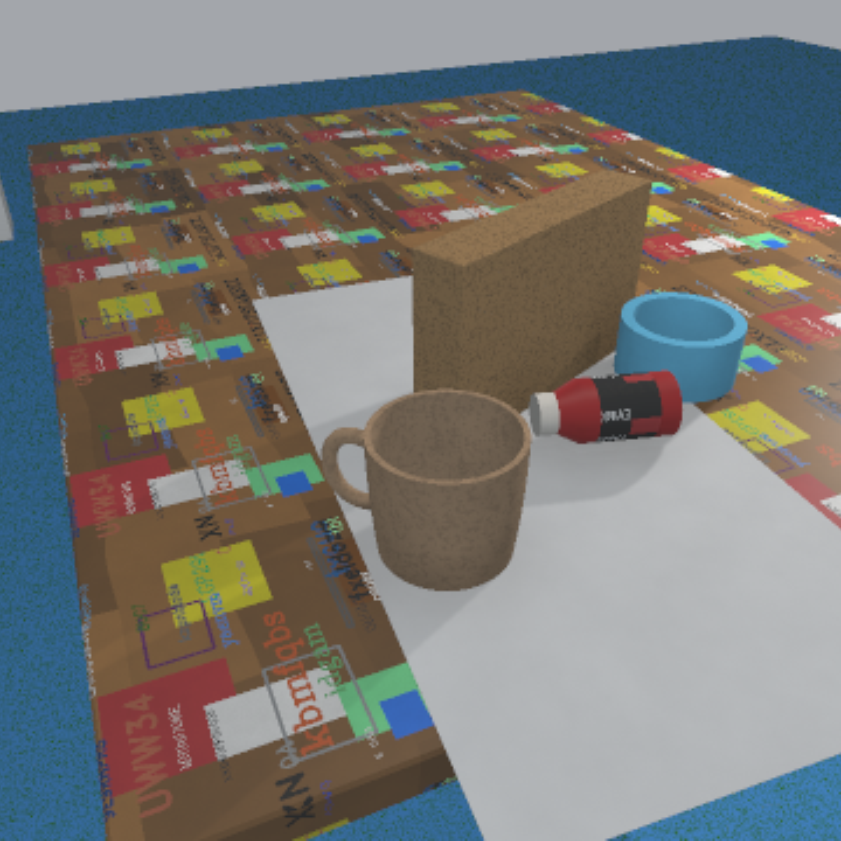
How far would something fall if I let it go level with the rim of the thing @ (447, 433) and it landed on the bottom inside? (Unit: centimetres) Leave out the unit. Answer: 7
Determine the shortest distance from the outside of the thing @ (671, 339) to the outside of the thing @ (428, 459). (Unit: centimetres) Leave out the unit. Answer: 19
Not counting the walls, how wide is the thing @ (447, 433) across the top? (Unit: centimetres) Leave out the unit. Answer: 9
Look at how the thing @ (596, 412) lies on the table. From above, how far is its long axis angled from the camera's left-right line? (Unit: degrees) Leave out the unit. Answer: 9
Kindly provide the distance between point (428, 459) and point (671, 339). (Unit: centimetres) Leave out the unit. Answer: 22
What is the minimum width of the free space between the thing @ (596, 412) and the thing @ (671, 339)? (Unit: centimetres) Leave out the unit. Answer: 2
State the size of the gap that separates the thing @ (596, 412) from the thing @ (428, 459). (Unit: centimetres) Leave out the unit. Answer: 7
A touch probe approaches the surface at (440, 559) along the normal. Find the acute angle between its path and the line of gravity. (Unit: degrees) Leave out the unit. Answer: 85
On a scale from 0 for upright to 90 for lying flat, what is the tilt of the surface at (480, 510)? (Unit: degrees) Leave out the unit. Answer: 2
